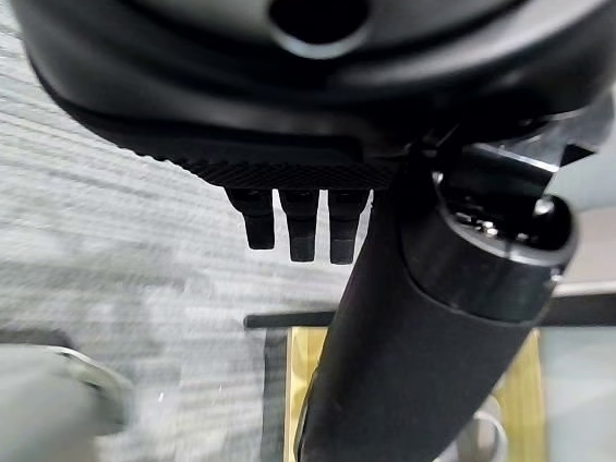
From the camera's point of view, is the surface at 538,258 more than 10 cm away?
no
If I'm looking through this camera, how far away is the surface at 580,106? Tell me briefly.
The distance between the lens and the surface at 580,106 is 5.0 cm.
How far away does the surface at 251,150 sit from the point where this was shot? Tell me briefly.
The surface at 251,150 appears at a camera distance of 6.2 cm.
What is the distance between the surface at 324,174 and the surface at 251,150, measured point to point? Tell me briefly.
distance from the surface at 324,174 to the surface at 251,150 is roughly 1.9 cm
